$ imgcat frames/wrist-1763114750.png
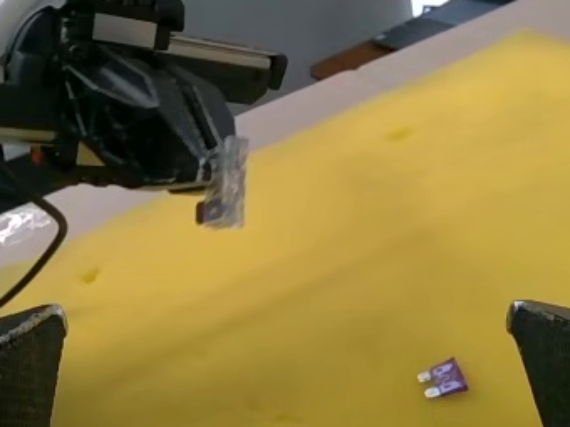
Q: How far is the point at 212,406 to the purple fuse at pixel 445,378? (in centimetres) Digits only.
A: 11.2
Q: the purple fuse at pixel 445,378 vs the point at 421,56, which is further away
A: point at 421,56
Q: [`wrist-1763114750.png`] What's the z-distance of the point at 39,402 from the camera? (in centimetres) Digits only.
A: 8.6
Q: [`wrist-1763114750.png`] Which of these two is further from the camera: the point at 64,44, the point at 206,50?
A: point at 206,50
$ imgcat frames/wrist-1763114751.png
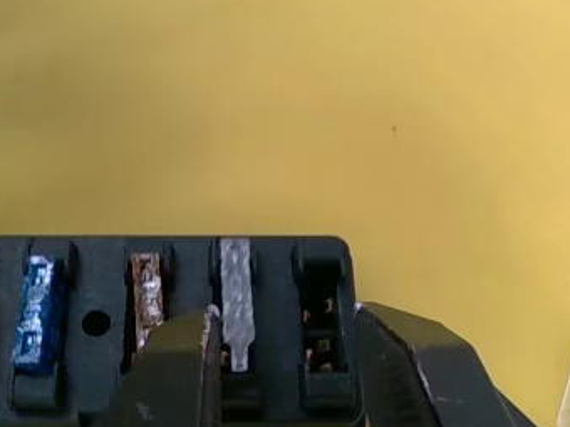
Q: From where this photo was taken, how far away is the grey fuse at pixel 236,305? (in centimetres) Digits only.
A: 11.3
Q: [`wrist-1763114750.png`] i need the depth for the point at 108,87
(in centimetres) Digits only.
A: 15.9
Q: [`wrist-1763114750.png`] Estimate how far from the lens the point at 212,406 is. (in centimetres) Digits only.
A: 32.2
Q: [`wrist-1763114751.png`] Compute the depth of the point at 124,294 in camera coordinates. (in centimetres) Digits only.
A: 11.5
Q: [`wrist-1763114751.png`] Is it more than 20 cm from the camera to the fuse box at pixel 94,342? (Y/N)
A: N
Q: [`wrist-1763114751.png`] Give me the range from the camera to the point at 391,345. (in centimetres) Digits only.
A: 8.2
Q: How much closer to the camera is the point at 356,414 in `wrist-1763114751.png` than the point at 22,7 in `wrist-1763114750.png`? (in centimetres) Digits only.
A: 9.1
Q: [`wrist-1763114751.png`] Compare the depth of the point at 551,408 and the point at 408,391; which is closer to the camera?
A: point at 408,391
